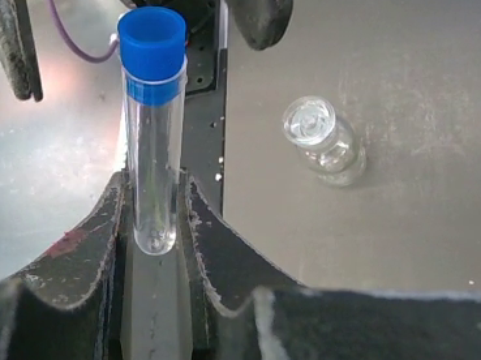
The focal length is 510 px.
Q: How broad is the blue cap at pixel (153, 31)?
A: To fit around the blue cap at pixel (153, 31), the fingers should spread 0.011 m.
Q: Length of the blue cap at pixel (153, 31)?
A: Based on the photo, the length of the blue cap at pixel (153, 31) is estimated at 0.018 m.
